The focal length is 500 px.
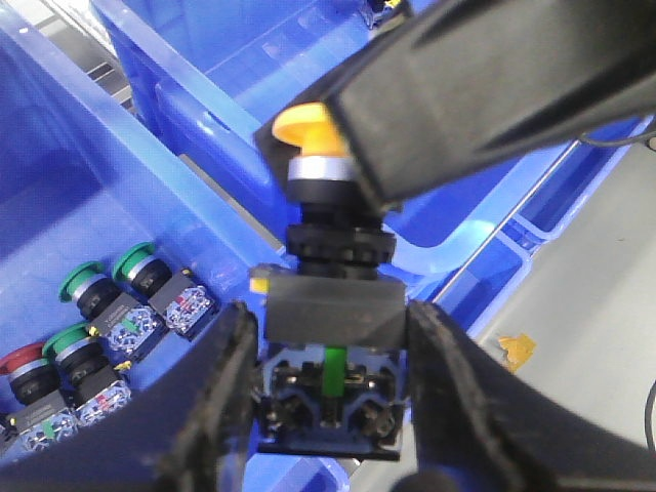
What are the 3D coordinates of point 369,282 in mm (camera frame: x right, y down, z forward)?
(9, 13, 113)

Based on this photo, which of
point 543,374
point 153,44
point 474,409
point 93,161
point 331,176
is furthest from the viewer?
point 543,374

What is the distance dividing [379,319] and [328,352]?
13 millimetres

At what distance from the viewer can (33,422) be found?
33.1cm

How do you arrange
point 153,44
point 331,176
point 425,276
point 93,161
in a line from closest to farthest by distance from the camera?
1. point 331,176
2. point 425,276
3. point 153,44
4. point 93,161

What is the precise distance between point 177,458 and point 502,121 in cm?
6.9

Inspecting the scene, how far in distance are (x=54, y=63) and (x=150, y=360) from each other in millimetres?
215

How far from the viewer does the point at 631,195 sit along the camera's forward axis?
146.7 centimetres

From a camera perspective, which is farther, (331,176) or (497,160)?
(331,176)

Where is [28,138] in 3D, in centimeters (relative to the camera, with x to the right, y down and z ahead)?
(-23.7, -6.6, 40.0)

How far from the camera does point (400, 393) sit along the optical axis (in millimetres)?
113

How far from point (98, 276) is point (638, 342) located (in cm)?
130.3

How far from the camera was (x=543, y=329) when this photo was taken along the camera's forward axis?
1270mm

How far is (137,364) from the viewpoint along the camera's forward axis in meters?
0.376

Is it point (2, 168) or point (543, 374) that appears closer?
point (2, 168)

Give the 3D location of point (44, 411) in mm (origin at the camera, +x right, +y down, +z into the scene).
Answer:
(-187, 124, 333)

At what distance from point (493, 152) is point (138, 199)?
0.313m

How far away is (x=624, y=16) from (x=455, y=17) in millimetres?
32

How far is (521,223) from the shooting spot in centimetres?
93.8

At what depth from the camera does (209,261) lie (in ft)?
1.042

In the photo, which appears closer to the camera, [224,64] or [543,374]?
[224,64]

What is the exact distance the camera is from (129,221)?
0.429m

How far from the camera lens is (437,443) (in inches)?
3.63
